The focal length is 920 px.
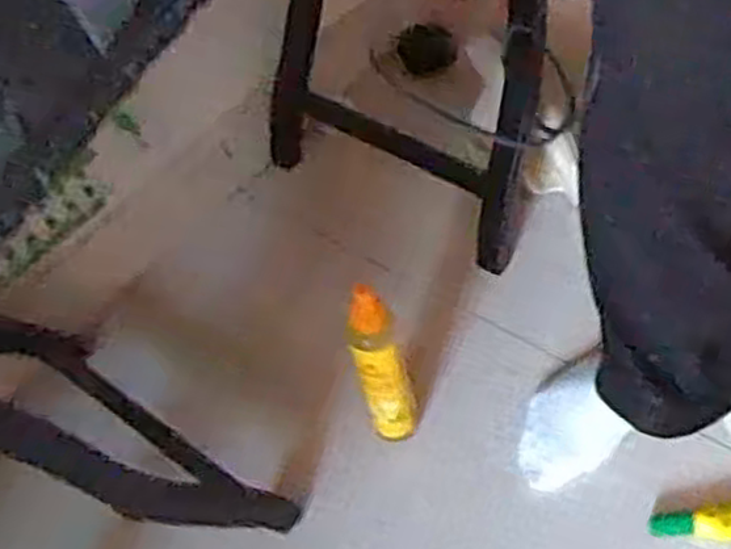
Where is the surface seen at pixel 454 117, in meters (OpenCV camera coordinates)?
(0.116, -0.202, 1.166)

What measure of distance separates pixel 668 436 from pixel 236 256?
0.527 meters

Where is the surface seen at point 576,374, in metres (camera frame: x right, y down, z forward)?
(0.202, 0.095, 0.855)

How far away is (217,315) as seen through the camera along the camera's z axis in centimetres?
107.1

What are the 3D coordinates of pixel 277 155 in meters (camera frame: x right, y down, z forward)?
(-0.098, -0.139, 1.091)

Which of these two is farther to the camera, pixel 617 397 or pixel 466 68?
pixel 466 68

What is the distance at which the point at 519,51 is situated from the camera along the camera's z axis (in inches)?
32.67

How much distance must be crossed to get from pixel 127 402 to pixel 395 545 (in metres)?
0.332

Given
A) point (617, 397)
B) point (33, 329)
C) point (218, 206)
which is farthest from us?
point (218, 206)

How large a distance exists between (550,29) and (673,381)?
34.3cm

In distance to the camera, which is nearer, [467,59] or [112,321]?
[112,321]

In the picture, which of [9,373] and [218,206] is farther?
[218,206]

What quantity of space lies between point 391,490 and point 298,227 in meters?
0.380

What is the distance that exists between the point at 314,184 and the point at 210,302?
187mm

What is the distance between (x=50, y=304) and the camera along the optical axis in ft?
3.042

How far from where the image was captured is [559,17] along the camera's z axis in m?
0.824

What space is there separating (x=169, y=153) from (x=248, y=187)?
0.343ft

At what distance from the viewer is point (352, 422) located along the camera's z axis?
0.877 meters

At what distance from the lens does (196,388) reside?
105.3 cm

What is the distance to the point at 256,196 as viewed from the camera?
42.72 inches

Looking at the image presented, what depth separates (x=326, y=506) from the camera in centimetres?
85.2

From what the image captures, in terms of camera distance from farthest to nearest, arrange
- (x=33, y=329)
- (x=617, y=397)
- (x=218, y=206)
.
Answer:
(x=218, y=206)
(x=33, y=329)
(x=617, y=397)

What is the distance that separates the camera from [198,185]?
1.038 meters
